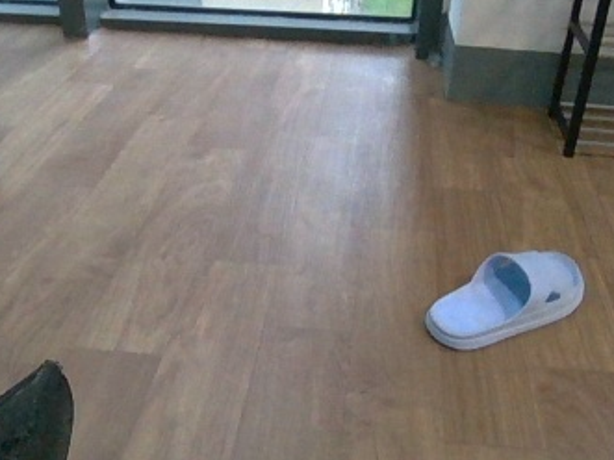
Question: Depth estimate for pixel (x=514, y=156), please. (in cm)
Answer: 129.7 centimeters

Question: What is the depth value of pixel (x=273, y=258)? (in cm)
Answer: 100.7 centimeters

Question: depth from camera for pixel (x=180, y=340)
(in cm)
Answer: 85.8 centimeters

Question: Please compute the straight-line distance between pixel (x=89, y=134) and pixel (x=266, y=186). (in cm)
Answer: 39.3 centimeters

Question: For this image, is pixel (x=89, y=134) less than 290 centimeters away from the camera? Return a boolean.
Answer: True

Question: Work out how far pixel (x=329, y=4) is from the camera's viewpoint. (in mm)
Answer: 2021 millimeters

